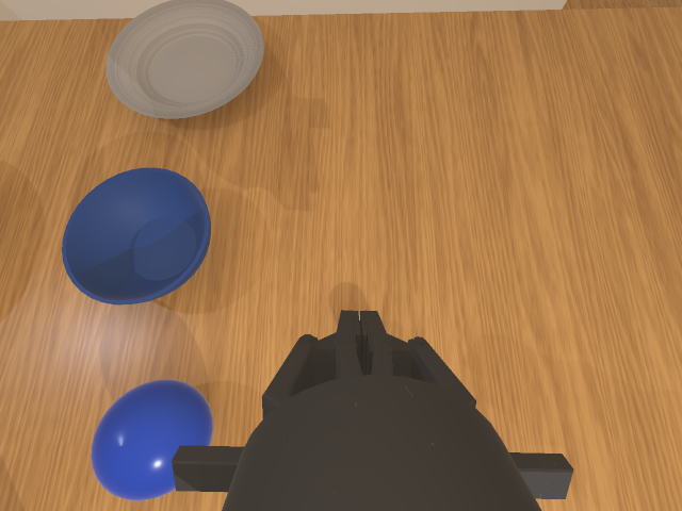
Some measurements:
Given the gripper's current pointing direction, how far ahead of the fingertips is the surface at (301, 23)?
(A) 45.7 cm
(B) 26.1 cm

B

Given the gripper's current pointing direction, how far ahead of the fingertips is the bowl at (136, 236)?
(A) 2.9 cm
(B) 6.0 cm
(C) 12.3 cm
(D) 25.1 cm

C

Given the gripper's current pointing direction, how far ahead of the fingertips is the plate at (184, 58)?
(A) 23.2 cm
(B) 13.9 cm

A

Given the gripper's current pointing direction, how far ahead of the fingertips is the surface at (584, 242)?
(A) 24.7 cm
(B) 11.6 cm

B

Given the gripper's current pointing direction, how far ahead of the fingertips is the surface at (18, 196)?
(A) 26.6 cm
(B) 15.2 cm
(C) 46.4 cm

B

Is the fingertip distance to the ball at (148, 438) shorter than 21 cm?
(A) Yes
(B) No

A

